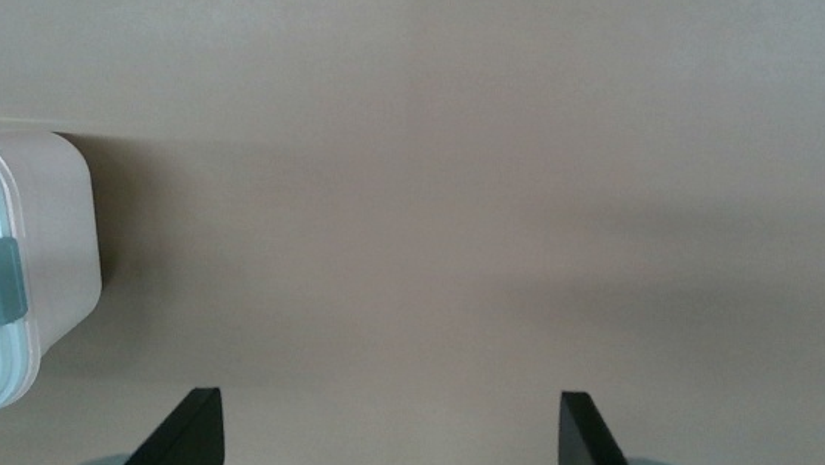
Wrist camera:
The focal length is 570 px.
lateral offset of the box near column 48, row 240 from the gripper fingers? Left: 308 mm.
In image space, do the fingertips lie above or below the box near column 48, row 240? Below.
